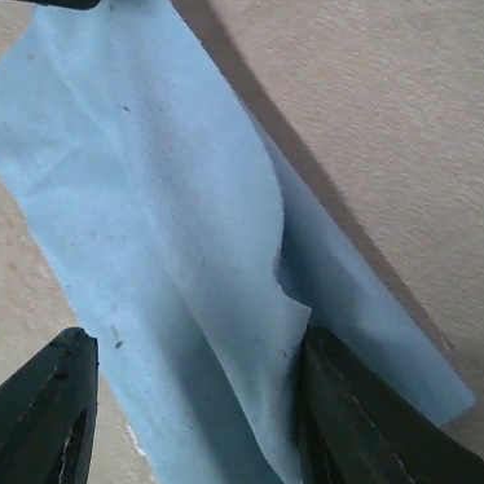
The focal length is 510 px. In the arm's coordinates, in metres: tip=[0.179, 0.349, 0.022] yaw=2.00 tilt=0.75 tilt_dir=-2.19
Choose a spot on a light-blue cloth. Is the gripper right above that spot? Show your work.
Light-blue cloth: pixel (145, 180)
Spot straight below the gripper: (211, 352)
Error right in the picture ≈ -0.017 m
Error up in the picture ≈ 0.037 m
Picture right, in the arm's axes = (cos(yaw), sin(yaw)) = (cos(2.00), sin(2.00)) = (-0.416, 0.909)
Picture up, in the arm's axes = (-sin(yaw), cos(yaw)) = (-0.909, -0.416)
Move = error right * picture right + error up * picture up = -0.017 * (-0.416, 0.909) + 0.037 * (-0.909, -0.416) = (-0.027, -0.031) m
New position = tip + move = (0.179, 0.349) + (-0.027, -0.031) = (0.152, 0.318) m
Distance to move = sqrt((-0.027)^2 + (-0.031)^2) = 0.041 m
Lined up (within 0.02 m)? 0.041 >= 0.02, so no
